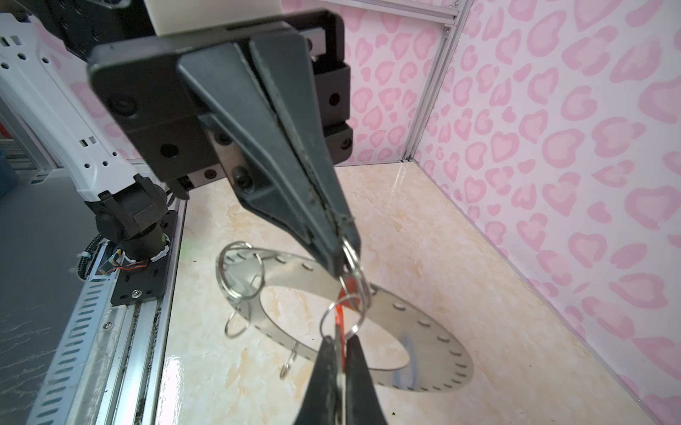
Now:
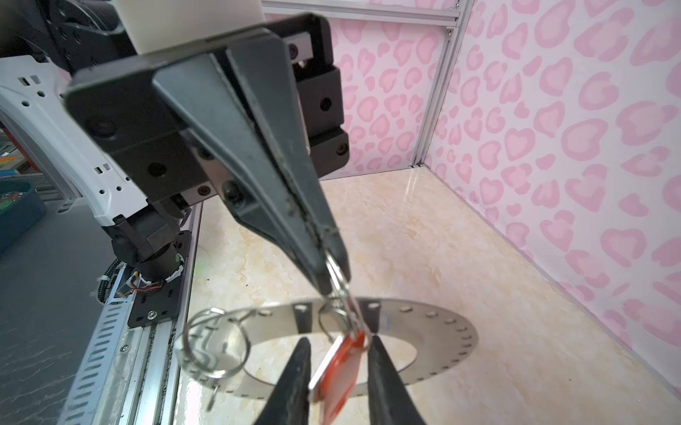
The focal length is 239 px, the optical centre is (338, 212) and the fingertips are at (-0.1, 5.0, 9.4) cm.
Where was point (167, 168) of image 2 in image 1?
[179, 149]
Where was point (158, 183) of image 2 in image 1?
[168, 164]
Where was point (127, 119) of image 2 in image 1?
[148, 99]
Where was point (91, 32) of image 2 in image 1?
[93, 3]
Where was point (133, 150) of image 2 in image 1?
[149, 130]
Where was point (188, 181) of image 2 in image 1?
[197, 164]
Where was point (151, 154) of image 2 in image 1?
[165, 135]
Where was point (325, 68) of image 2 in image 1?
[336, 65]
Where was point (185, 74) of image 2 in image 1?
[210, 62]
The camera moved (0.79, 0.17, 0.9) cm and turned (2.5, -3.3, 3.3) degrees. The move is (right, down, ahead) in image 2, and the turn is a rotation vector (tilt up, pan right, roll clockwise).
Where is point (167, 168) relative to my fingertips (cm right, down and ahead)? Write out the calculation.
Same point in image 1: (179, 149)
Lens distortion: small
With the camera's turn undone = (179, 149) rotated by (-2.5, 3.3, -3.3) degrees = (197, 170)
Shift in x = 197 − 167 = 30 px
Pixels from centre = 197 − 338 = -141 px
Depth = (focal length × move right − pixels from centre × move ahead) ÷ shift = (239 × 0.79 − (-141) × 0.9) ÷ 30 = (188.81 − (-126.9)) ÷ 30 = 315.71 ÷ 30 = 10.5 cm
Right of the camera = (x − centre x) × depth ÷ focal length = (167 − 338) × 10.5 ÷ 239 = -7.5 cm
Down from the camera = (y − centre y) × depth ÷ focal length = (168 − 212) × 10.5 ÷ 239 = -1.9 cm
From the fingertips = (right, down, depth) − fingertips = (-7.5, -1.9, 10.5) − (-0.1, 5.0, 9.4) = (-7.4, -6.9, 1.1) cm
Would closing now pinch that exact spot? no
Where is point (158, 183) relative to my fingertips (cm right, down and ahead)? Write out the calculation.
Same point in image 1: (168, 164)
Lens distortion: small
With the camera's turn undone = (168, 164) rotated by (-2.5, 3.3, -3.3) degrees = (187, 185)
Shift in x = 187 − 158 = 29 px
Pixels from centre = 187 − 338 = -151 px
Depth = (focal length × move right − pixels from centre × move ahead) ÷ shift = (239 × 0.79 − (-151) × 0.9) ÷ 29 = (188.81 − (-135.9)) ÷ 29 = 324.71 ÷ 29 = 11.2 cm
Right of the camera = (x − centre x) × depth ÷ focal length = (158 − 338) × 11.2 ÷ 239 = -8.4 cm
Down from the camera = (y − centre y) × depth ÷ focal length = (183 − 212) × 11.2 ÷ 239 = -1.4 cm
From the fingertips = (right, down, depth) − fingertips = (-8.4, -1.4, 11.2) − (-0.1, 5.0, 9.4) = (-8.3, -6.4, 1.8) cm
Would closing now pinch that exact spot? no
